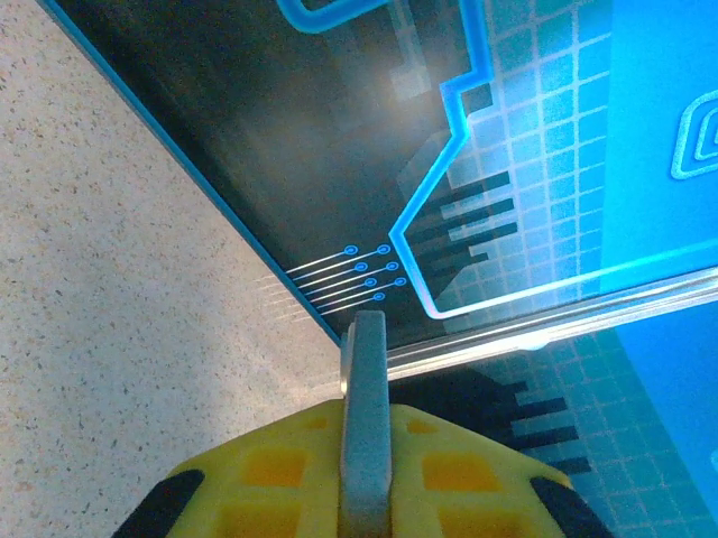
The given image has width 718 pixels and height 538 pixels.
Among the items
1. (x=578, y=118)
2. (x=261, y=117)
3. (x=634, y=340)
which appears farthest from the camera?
(x=634, y=340)

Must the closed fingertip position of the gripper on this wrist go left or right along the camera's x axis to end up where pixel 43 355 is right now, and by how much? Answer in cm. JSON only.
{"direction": "left", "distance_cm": 16.8}

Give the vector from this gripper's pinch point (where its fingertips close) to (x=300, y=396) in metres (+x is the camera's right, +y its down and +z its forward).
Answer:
(-0.069, 0.113, 0.409)

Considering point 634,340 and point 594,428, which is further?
point 634,340

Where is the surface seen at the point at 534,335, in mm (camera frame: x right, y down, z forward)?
(284, 109, 704)

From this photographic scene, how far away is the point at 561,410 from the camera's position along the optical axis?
0.643 meters

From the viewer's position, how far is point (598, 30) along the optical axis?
0.389 m

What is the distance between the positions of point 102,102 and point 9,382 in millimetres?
219

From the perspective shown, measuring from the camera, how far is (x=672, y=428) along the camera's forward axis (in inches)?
22.68

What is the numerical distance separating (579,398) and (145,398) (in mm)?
599

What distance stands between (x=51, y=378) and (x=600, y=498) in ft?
2.072

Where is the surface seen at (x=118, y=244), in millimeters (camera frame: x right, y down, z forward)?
(-167, -16, 301)

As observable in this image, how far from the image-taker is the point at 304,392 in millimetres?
513

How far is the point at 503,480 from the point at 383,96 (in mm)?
407

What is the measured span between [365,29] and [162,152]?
0.208 m

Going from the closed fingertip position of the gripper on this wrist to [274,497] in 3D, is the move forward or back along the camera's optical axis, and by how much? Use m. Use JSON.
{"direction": "back", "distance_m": 0.034}

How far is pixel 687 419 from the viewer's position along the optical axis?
57.5 centimetres

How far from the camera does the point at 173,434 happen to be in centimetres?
29.8

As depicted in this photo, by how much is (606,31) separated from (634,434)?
1.662 ft

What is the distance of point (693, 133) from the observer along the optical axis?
47.3 cm

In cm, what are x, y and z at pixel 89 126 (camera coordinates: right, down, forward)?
(-19.3, -10.2, 30.9)

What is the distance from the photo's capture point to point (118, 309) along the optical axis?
284mm

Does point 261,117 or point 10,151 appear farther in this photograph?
point 261,117

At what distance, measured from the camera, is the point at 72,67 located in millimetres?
309

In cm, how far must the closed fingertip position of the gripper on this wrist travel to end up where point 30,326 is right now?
21.8

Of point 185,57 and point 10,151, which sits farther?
point 185,57

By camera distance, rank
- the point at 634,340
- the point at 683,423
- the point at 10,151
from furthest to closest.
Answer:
the point at 634,340 → the point at 683,423 → the point at 10,151
